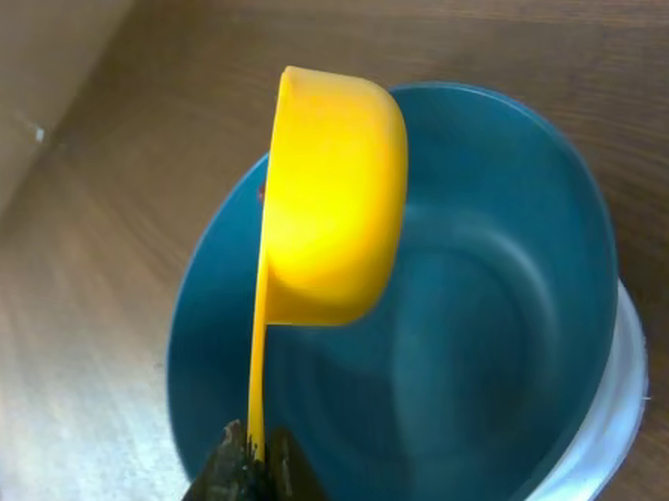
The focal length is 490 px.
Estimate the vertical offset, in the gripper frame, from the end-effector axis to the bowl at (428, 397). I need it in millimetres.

down by 58 mm

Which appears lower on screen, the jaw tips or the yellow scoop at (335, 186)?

the jaw tips

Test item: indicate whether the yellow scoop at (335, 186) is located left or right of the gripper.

right

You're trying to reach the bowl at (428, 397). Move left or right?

right

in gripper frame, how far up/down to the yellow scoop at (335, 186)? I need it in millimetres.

up by 43 mm

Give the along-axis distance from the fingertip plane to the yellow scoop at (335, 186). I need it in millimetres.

34 mm

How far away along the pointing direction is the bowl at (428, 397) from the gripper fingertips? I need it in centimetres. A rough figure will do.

9 cm

